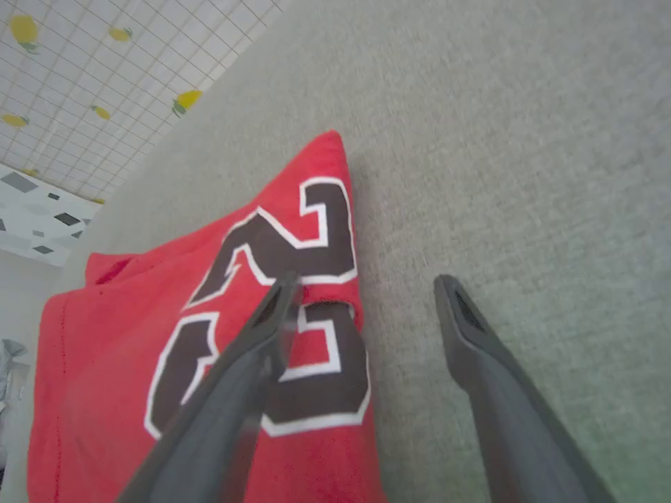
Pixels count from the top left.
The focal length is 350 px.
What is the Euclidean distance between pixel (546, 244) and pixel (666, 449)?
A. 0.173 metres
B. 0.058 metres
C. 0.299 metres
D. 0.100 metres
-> B
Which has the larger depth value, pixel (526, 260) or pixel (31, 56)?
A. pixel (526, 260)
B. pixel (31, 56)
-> B
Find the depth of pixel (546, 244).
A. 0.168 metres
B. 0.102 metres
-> B
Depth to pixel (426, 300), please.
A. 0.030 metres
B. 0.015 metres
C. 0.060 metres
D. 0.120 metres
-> D
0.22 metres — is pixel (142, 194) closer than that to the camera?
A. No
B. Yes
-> A
